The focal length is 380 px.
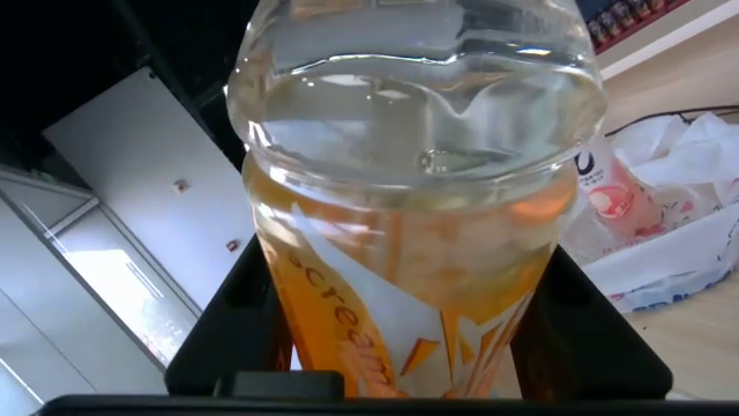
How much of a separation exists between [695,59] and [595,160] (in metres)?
0.31

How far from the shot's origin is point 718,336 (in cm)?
32.5

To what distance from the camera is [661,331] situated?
0.37 meters

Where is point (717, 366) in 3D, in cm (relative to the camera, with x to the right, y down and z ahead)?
(28.6, 12.9, 30.8)

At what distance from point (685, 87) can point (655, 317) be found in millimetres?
476

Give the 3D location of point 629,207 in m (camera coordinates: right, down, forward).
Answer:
(0.344, -0.002, 0.492)

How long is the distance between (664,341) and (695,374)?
1.76 inches

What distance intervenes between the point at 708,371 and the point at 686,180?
20.5cm

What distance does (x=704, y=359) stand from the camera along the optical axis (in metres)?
0.32

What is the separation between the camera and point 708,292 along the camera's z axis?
0.36 m

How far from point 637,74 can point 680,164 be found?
359mm

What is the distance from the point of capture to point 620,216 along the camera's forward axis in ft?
1.64

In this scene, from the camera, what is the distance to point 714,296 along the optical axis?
0.35 meters

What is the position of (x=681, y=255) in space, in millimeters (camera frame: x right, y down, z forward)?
(309, 46, 369)

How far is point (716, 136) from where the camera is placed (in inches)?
15.26

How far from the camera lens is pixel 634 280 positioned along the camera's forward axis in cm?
39.1

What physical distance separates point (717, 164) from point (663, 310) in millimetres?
159

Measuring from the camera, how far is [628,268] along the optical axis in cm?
39.6
